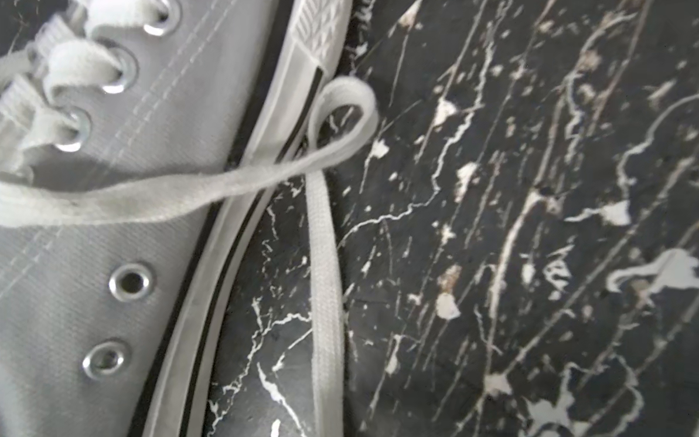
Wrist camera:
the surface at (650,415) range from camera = 0.090 metres.
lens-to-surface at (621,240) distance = 0.100 metres.
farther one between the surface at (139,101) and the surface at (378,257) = The surface at (378,257).
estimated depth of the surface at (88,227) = 0.089 metres.
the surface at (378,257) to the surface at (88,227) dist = 0.073 metres.
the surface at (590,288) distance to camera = 0.100 metres.
